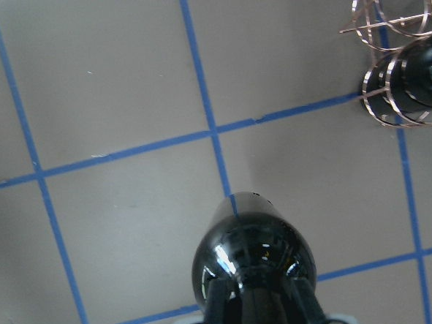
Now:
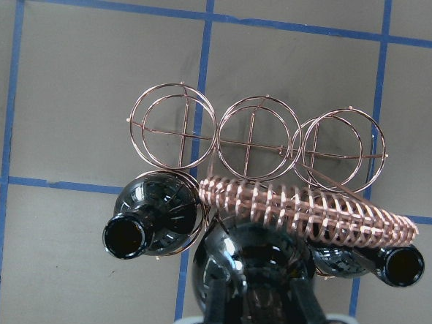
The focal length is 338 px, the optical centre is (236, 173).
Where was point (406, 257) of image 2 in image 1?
out of view
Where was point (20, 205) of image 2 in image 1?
[235, 150]
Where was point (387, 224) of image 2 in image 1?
out of view
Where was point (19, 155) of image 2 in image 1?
[218, 103]
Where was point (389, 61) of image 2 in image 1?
out of view
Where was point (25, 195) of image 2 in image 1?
[236, 139]
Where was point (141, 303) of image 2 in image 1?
[373, 203]
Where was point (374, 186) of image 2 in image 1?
out of view
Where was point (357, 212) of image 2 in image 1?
out of view
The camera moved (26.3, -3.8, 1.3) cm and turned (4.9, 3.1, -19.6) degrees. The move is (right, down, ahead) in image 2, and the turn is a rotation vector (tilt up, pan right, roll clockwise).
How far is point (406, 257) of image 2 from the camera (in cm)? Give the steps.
Same point in image 1: out of view, so can't triangulate
Depth ≈ 20.8 cm
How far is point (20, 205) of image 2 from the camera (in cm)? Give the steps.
Same point in image 1: (235, 150)
Lens distortion: small
With the camera's turn undone = (235, 150) rotated by (-4.9, -3.1, 19.6) degrees = (220, 176)
Parallax in x = 220 - 20 = 200 px
Pixels from centre = 220 - 236 = -16 px
Depth = (focal length × move right - pixels from centre × move ahead) / parallax = (338 × 26.3 - (-16) × 1.3) / 200 = (8889.4 - (-20.8)) / 200 = 8910.2 / 200 = 44.6 cm
